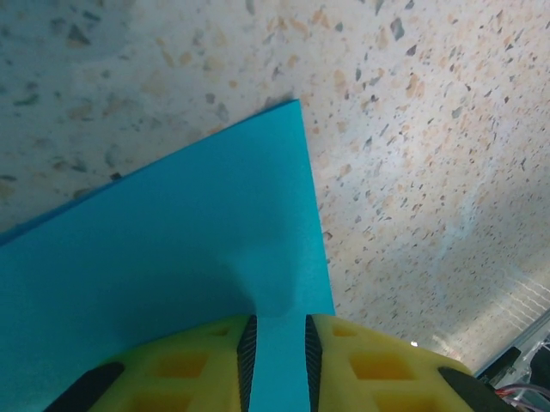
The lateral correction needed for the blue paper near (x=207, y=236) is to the left.
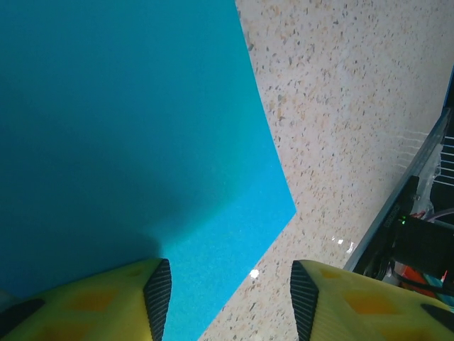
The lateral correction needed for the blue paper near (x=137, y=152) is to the left.
